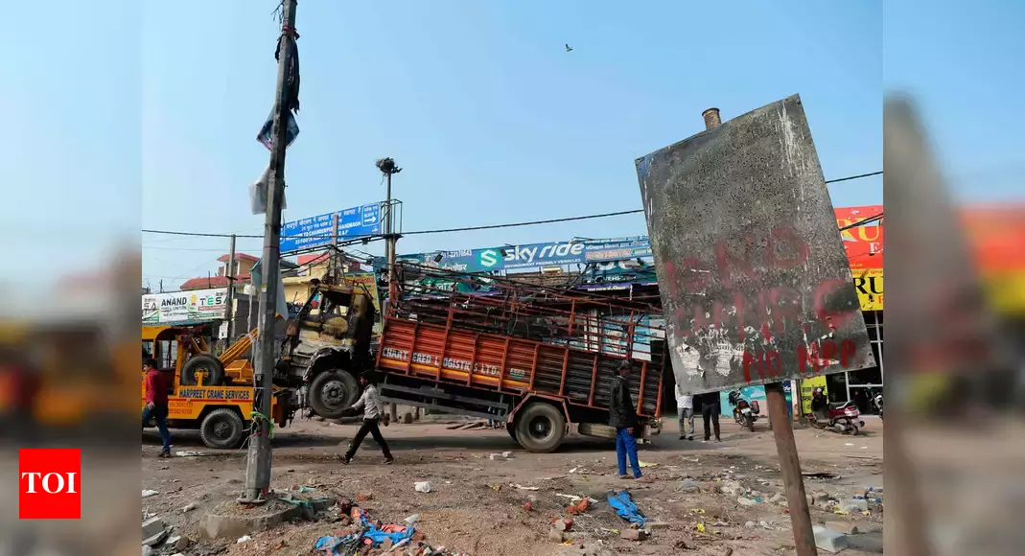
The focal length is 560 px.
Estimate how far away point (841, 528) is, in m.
4.86
